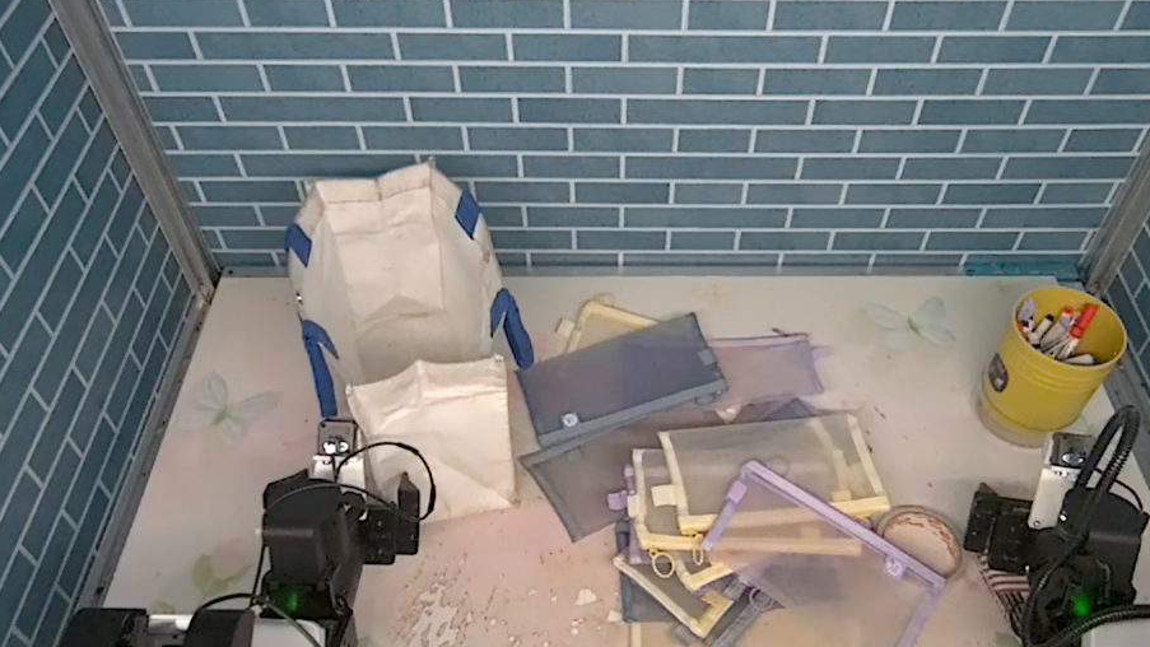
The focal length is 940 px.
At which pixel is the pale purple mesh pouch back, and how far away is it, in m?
(787, 362), 1.126 m
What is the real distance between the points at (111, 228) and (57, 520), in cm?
32.7
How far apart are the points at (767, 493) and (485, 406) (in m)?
0.30
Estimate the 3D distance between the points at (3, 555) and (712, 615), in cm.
66.3
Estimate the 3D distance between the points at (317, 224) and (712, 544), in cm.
52.8
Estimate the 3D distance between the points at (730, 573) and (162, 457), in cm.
64.7
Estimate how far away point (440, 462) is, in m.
0.96
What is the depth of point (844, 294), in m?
1.23
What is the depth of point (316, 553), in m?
0.73
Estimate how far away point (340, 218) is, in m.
1.02
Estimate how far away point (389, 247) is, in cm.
105.1
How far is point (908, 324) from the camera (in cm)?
118.9
